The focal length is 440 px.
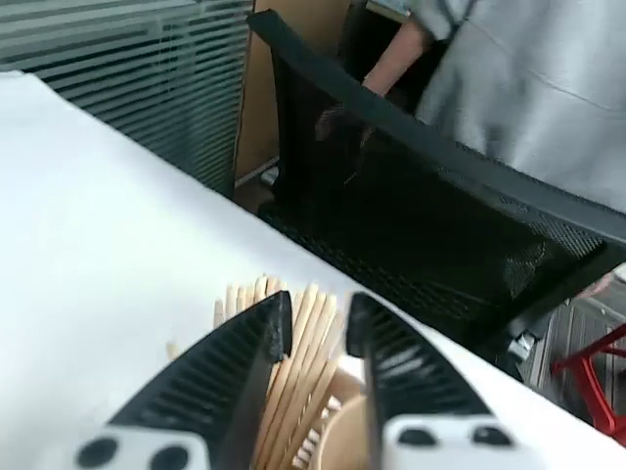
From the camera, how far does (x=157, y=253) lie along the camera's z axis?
1.498ft

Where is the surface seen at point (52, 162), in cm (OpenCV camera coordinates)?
(-29.0, -7.5, 50.7)

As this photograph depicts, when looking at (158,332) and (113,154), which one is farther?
(113,154)

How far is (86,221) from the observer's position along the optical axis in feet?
1.514

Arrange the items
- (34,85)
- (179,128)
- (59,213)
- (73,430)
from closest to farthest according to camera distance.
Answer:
(73,430)
(59,213)
(34,85)
(179,128)

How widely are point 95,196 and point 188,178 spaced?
4.14 inches

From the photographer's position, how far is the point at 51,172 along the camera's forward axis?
0.495 m

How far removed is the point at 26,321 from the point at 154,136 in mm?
476

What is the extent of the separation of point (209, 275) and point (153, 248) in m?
0.066

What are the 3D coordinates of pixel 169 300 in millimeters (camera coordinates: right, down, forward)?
(-131, 68, 422)

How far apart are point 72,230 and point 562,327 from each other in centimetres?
156.4

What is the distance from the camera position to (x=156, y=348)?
1.266 feet

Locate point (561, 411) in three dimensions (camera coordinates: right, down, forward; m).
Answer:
(0.253, 0.182, 0.443)

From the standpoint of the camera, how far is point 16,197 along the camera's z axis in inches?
18.15

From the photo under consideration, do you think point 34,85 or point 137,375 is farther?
point 34,85

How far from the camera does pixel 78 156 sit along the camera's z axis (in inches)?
20.60

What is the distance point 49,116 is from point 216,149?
1.347 feet

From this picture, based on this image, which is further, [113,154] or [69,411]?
[113,154]

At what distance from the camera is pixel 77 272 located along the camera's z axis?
0.419 m

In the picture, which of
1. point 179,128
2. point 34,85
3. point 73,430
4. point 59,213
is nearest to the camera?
point 73,430

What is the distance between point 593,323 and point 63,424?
171.5cm

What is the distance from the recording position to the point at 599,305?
64.35 inches

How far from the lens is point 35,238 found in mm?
433
